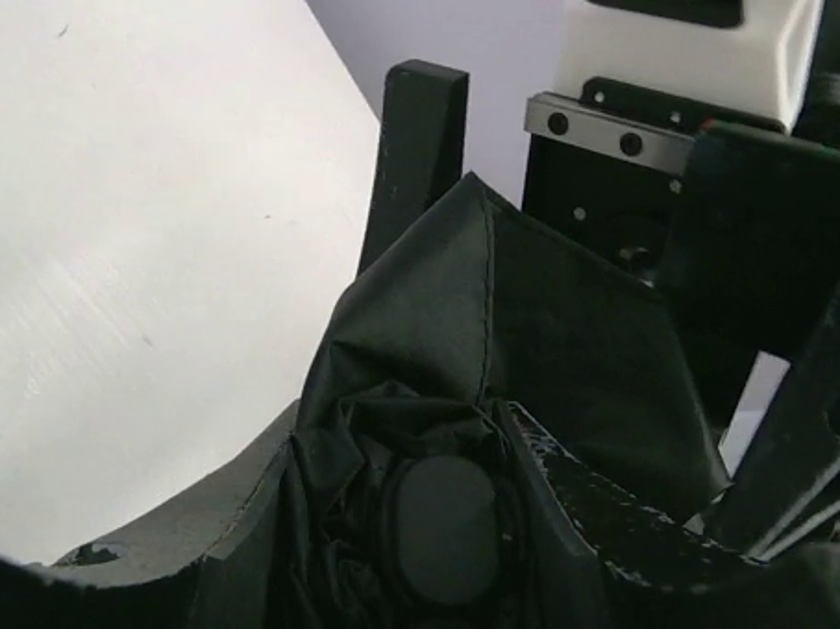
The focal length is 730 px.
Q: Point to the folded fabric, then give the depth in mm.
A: [524, 322], 141 mm
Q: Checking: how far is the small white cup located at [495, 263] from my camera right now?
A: This image doesn't seem to have a small white cup in it.
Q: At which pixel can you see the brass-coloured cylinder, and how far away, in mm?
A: I can't see the brass-coloured cylinder here.
